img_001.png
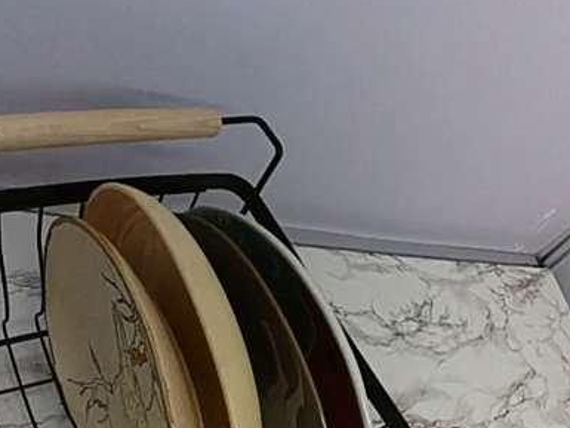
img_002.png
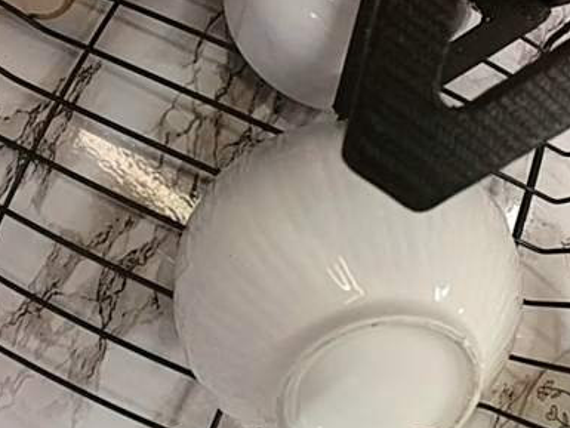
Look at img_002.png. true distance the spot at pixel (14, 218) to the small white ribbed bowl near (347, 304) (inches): 6.7
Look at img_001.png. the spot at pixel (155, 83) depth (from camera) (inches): 15.0
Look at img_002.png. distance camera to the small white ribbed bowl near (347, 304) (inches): 4.4
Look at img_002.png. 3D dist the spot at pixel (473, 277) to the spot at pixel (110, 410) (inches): 6.7
